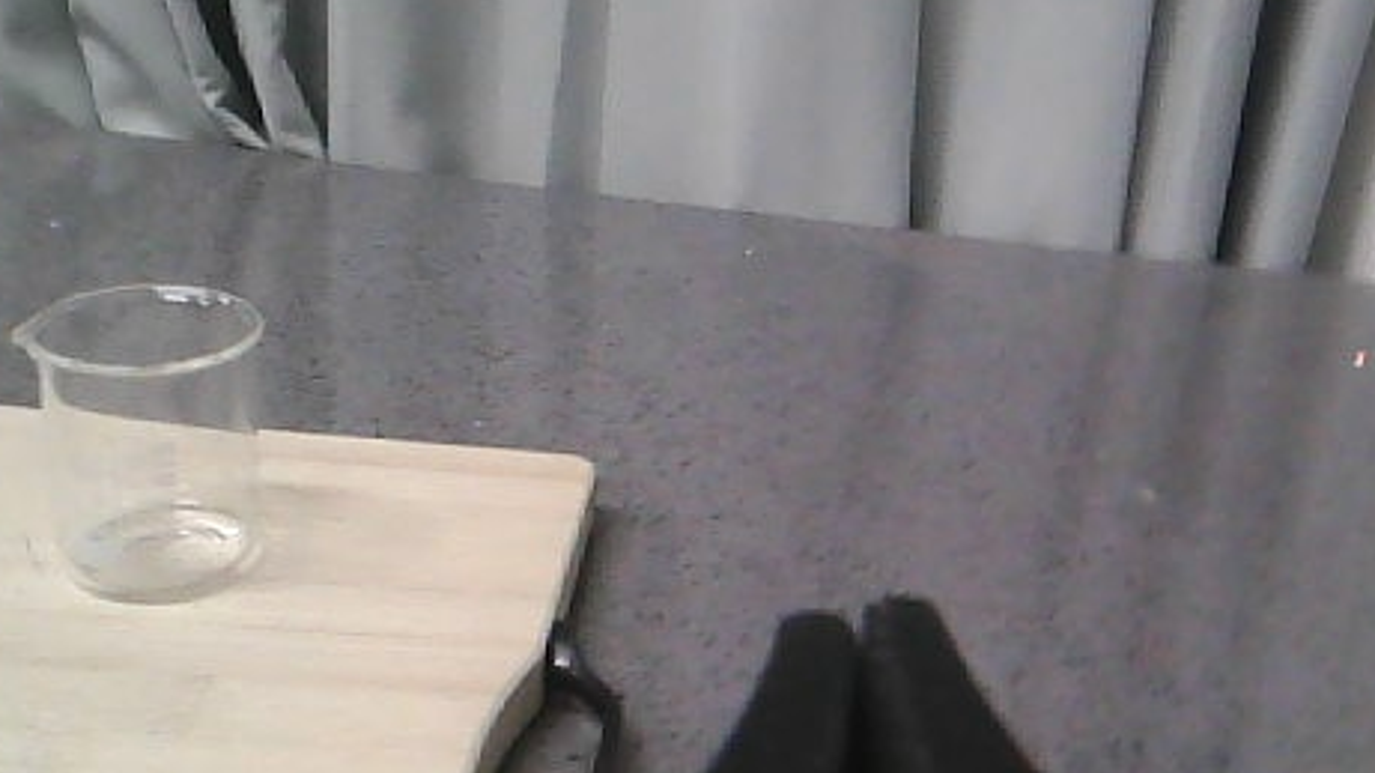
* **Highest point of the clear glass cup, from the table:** 7.6 cm.
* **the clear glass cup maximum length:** 7.4 cm.
